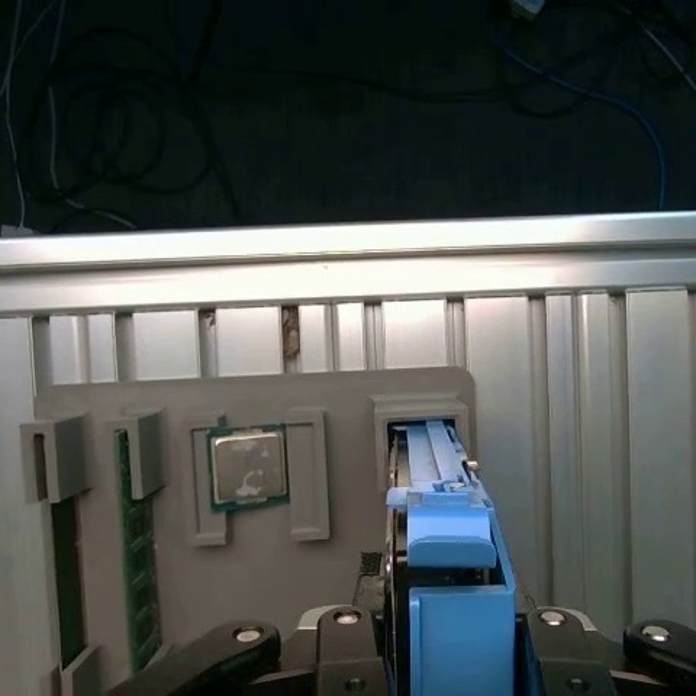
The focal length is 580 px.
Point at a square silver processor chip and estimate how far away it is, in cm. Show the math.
Position in the image: (245, 457)
Edge pixels: (245, 431), (251, 504)
Size in the image = √((251 - 245)² + (504 - 431)²) = 73 px
True size ≈ 3.4 cm
Distance from the camera = focal length × true size / size in the image = 580 × 3.4 / 73 = 27.0 cm
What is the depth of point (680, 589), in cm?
28.9
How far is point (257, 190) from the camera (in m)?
1.106
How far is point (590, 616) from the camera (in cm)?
28.7
